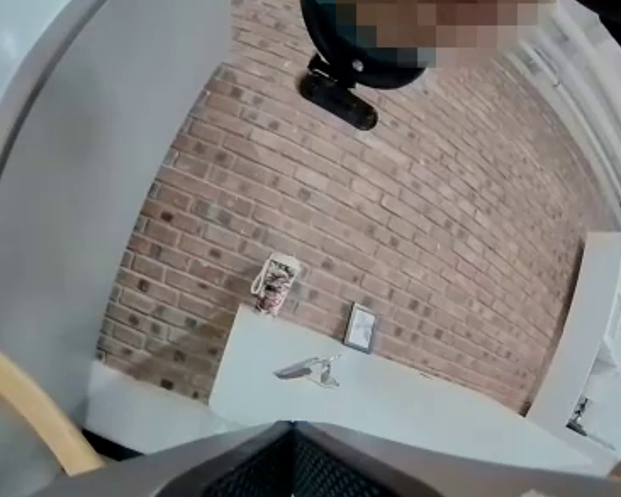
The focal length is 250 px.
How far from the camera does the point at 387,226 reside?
903 millimetres

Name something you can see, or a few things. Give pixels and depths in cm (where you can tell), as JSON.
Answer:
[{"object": "white table", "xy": [406, 399]}, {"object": "brick wall", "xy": [421, 211], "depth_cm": 94.2}]

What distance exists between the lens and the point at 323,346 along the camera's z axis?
64.9cm

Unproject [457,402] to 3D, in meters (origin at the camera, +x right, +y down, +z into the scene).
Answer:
(0.440, 0.425, 0.611)

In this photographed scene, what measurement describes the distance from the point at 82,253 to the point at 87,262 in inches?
1.46

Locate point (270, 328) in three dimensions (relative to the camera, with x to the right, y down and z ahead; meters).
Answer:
(-0.096, 0.192, 0.597)

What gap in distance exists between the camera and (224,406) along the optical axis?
203 mm

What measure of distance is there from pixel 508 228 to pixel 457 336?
1.839 feet

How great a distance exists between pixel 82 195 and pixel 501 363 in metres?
1.673

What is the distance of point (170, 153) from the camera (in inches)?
29.05

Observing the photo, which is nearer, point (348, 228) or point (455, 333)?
point (348, 228)

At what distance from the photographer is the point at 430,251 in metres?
0.947

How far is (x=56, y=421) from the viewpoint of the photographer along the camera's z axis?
0.124 meters

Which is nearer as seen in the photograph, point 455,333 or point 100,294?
point 100,294

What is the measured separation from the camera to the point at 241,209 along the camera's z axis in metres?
0.785

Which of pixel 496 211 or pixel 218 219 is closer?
pixel 218 219

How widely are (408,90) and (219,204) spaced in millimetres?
838

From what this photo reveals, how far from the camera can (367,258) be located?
2.889 ft
